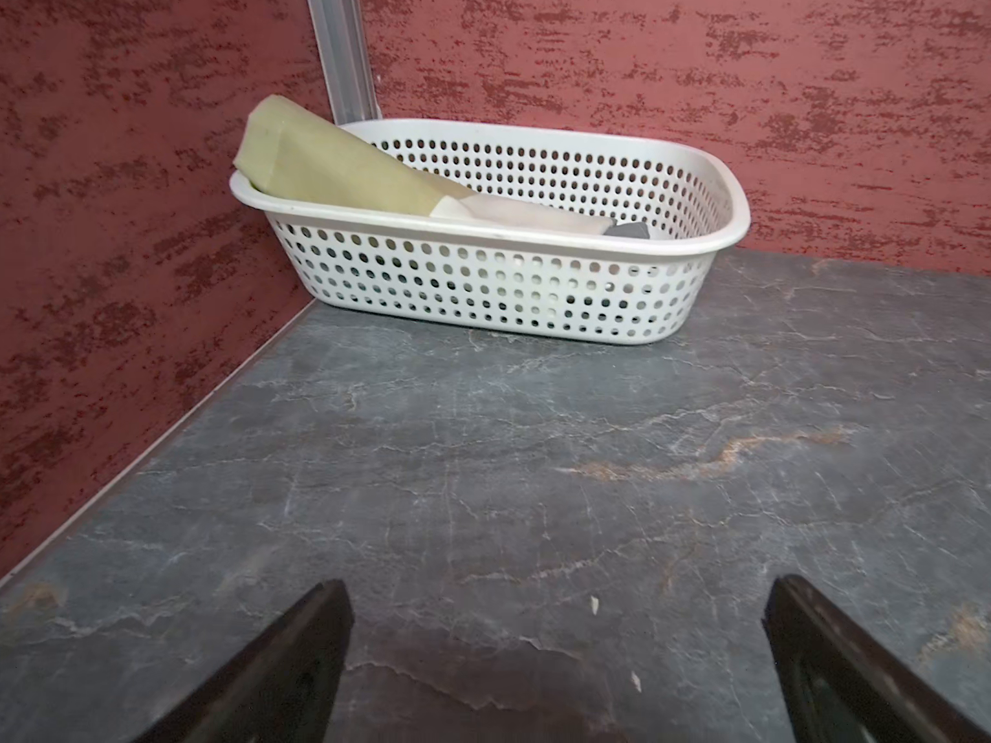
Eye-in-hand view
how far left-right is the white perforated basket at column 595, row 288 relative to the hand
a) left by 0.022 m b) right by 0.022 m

b)

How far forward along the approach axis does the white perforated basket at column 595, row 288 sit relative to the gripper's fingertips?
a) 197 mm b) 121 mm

a)

